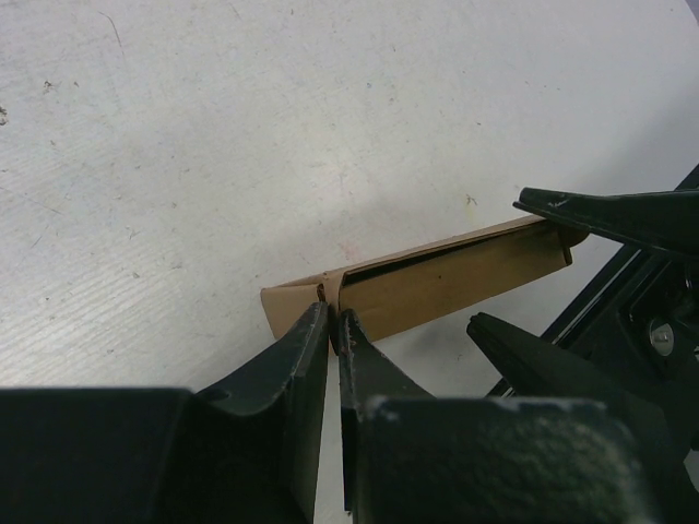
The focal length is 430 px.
The spot at pixel (55,24) appears at a camera distance of 208 mm.
In this photo, of the spot at pixel (674,85) and the spot at pixel (201,109), the one closer to the camera is the spot at pixel (201,109).
From the lens, the spot at pixel (97,31) is about 215 mm away.
Between the spot at pixel (674,85) and the spot at pixel (391,106), the distance is 341 mm.
The z-distance from the camera to the spot at pixel (531,481) is 30 mm.
The distance between the lens and the spot at pixel (36,270) is 186 mm.
By my estimate, the spot at pixel (391,106) is 279 mm from the camera.
